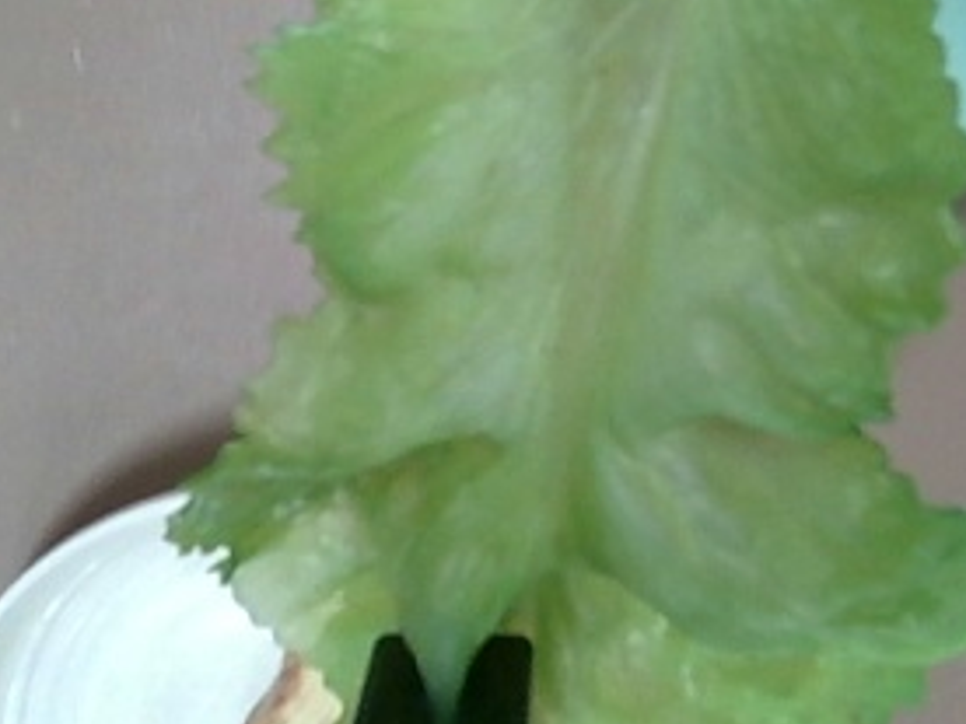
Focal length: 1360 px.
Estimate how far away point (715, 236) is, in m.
0.14
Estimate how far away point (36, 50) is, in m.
0.31
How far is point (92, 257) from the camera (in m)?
0.32
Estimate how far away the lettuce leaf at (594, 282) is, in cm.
15.1
